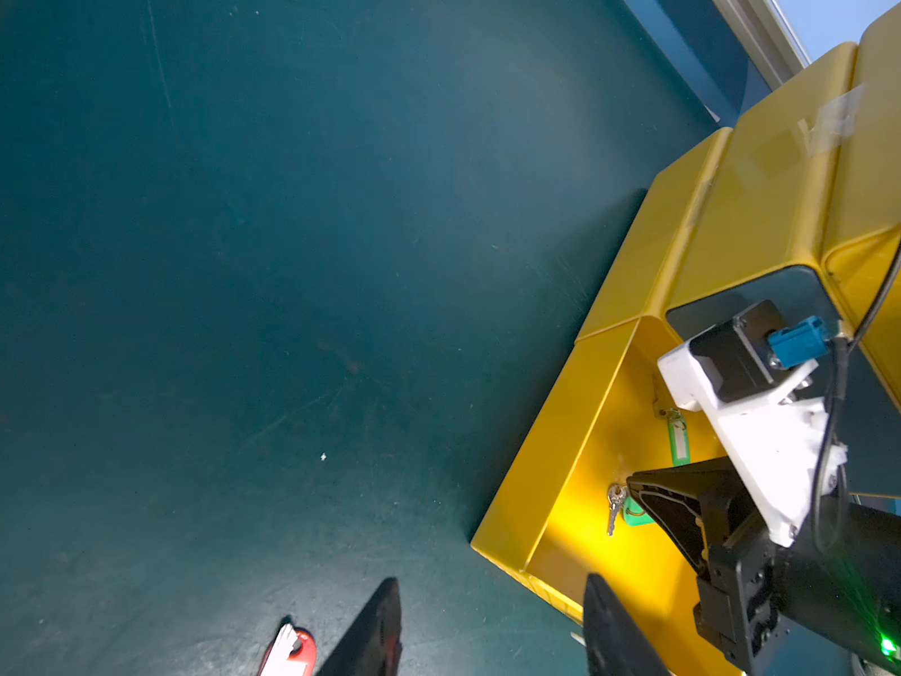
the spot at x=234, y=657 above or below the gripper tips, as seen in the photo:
Below
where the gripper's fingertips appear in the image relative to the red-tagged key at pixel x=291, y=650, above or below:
Above
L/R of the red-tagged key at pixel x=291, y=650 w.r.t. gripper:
Left
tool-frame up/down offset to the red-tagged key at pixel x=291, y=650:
Down by 9.6cm
